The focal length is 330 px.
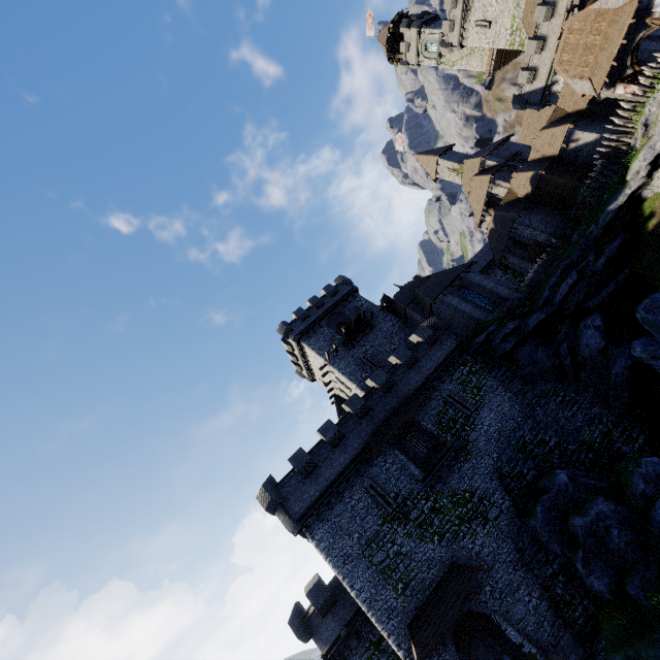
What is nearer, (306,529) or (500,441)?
(306,529)

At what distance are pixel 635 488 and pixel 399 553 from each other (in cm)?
1364

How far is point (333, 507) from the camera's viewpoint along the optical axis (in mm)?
22891

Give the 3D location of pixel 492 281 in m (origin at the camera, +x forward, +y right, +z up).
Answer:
(32.81, 16.15, 4.87)

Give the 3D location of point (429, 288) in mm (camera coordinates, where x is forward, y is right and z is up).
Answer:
(34281, 10338, 4339)

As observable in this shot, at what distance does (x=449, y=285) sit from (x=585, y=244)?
35.9ft

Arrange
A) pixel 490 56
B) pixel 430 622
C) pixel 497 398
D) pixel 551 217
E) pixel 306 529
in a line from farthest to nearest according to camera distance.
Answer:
pixel 490 56
pixel 551 217
pixel 497 398
pixel 306 529
pixel 430 622

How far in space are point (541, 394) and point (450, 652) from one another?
685 inches

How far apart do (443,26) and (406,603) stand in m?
69.6

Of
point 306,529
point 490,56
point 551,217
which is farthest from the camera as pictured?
point 490,56

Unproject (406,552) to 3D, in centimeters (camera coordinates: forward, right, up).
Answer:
(2083, 485, -1403)

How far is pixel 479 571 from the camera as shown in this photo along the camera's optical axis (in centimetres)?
1911

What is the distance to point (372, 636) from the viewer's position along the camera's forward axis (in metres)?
22.3

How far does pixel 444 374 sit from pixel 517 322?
24.8 feet

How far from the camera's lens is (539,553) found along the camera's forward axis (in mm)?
19344

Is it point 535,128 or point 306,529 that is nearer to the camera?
point 306,529

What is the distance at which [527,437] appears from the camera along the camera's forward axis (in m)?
23.4

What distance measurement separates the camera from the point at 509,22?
44.5 meters

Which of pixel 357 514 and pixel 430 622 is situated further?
pixel 357 514

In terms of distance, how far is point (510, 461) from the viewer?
22.8 m

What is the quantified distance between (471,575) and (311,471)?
11465 mm

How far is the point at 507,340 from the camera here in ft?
89.2

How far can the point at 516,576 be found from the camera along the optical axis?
19359 mm
